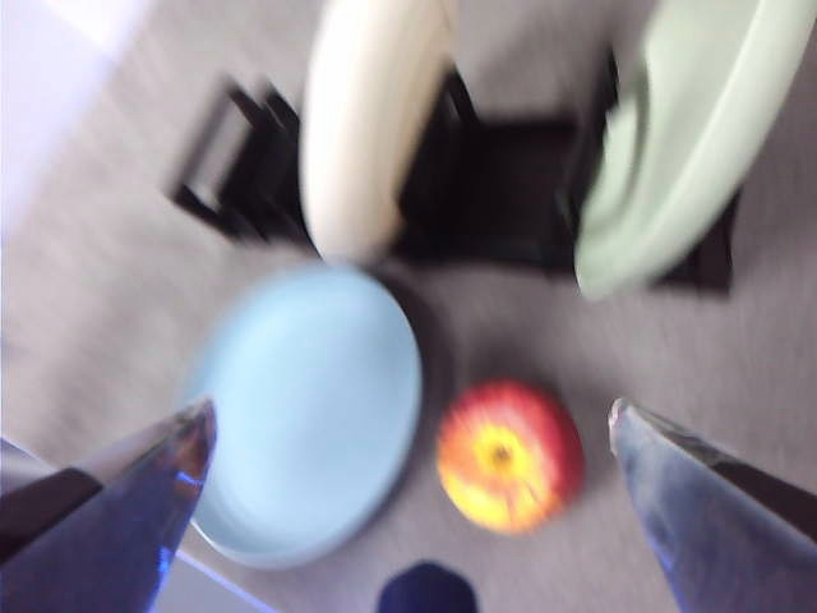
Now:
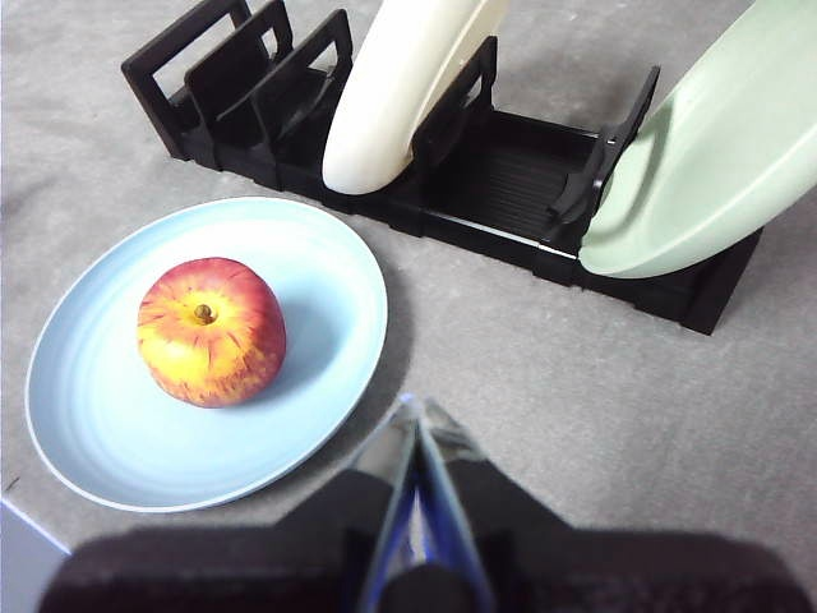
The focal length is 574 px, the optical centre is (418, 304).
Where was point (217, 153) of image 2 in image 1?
[264, 235]
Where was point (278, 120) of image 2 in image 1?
[299, 197]
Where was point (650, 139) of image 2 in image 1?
[631, 105]
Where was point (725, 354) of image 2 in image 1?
[745, 317]
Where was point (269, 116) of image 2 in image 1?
[289, 200]
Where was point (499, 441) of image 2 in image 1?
hidden
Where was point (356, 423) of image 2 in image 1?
[423, 454]
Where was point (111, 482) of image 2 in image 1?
[254, 540]
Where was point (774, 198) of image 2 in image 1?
[685, 226]
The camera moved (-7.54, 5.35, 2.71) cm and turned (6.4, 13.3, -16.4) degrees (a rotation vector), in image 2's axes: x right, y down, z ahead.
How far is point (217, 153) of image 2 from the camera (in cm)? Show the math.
In image 1: (264, 235)
Lens distortion: small
With the camera's turn undone = (264, 235) rotated by (-6.4, -13.3, 16.4) degrees = (133, 232)
Shift in x = 133 - 217 = -84 px
Pixels from centre = 133 - 418 = -285 px
Depth = (focal length * move right - pixels from centre * move ahead) / shift = (574 * (-7.54) - (-285) * 2.71) / (-84) = (-4327.96 - (-772.35)) / (-84) = -3555.61 / (-84) = 42.3 cm
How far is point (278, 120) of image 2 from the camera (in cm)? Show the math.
In image 1: (299, 197)
Lens distortion: small
With the camera's turn undone = (299, 197) rotated by (-6.4, -13.3, 16.4) degrees = (185, 206)
Shift in x = 185 - 278 = -93 px
Pixels from centre = 185 - 418 = -233 px
Depth = (focal length * move right - pixels from centre * move ahead) / shift = (574 * (-7.54) - (-233) * 2.71) / (-93) = (-4327.96 - (-631.43)) / (-93) = -3696.53 / (-93) = 39.7 cm
